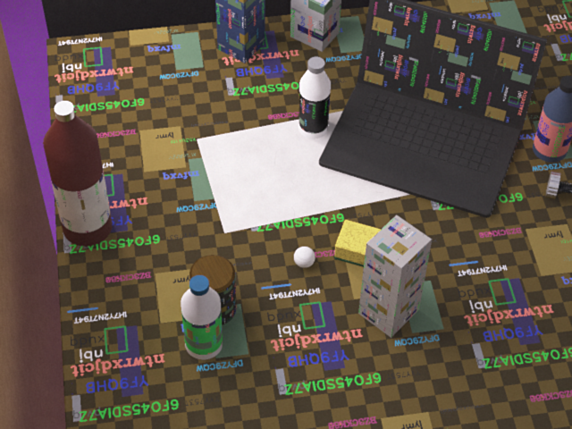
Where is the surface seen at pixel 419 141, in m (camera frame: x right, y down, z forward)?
(0.249, -0.136, 2.253)

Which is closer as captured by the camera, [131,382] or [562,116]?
[131,382]

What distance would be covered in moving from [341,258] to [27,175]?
0.794 m

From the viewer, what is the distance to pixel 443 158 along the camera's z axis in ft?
7.312

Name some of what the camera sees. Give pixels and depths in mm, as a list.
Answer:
- ball (304, 256): 2066 mm

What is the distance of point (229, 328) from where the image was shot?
2.017 metres

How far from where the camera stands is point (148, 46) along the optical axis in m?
2.413

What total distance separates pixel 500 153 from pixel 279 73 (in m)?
0.461

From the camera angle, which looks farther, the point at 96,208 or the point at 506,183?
the point at 506,183

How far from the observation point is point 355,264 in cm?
209.6

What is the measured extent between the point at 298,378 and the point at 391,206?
0.394m

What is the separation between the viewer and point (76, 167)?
1945 mm

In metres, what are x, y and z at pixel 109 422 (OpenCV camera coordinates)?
(-0.279, 0.329, 1.910)

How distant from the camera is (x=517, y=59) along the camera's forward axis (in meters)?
2.184

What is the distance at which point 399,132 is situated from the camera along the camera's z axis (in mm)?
2266

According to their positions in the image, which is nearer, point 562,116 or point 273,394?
point 273,394

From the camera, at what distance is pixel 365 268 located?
1.925m

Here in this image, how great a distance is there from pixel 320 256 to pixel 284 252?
0.207ft
